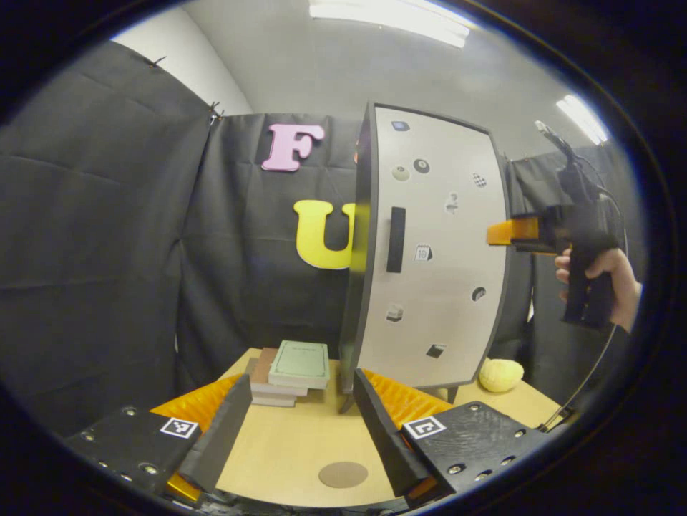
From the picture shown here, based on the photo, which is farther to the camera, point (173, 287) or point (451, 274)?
point (173, 287)

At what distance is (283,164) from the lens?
41.02 inches

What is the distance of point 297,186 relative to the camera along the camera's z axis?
1.032 m

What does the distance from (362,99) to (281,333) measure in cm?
293.5

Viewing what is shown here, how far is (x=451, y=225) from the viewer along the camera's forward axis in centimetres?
52.7

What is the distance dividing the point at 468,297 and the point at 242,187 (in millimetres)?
1055

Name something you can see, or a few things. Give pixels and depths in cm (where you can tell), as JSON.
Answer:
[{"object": "pale wooden desk", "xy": [282, 451]}, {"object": "flat round brown coaster", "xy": [343, 473]}, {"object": "dark vertical bar handle", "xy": [394, 239], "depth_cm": 50.3}, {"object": "tall cabinet", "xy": [429, 251], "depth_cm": 52.0}]

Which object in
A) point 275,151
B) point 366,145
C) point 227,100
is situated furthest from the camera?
point 227,100

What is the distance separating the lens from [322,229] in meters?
0.994

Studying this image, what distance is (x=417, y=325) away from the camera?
52.4 cm

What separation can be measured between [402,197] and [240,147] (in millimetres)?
978

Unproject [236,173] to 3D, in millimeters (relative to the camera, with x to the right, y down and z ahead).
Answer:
(-518, -488, 984)

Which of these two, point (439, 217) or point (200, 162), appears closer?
point (439, 217)

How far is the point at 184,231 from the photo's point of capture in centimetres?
88.5

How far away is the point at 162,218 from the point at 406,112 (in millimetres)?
1037

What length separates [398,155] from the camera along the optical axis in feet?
1.681

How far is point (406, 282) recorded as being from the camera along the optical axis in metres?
0.514

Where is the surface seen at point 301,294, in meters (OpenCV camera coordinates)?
(-0.180, 0.180, 0.973)
